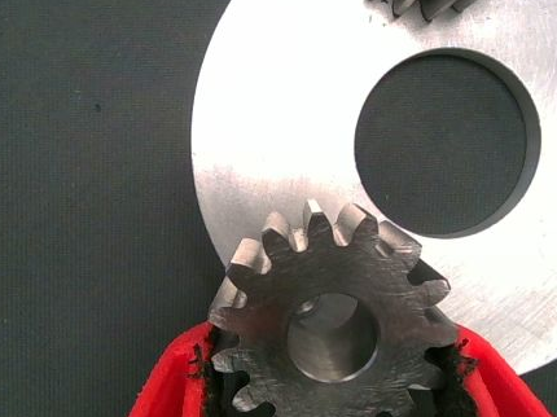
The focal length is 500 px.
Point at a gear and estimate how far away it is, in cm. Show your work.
Position in the image: (333, 365)
Endpoints: (240, 410), (415, 242)
Size in pixels = sqrt((415 - 240)^2 + (410 - 242)^2) = 243 px
True size: about 4.1 cm
Distance from the camera = focal length * true size / size in pixels = 500 * 4.1 / 243 = 8.4 cm
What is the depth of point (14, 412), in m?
0.144
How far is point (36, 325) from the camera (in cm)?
14.1
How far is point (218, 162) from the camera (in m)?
0.131
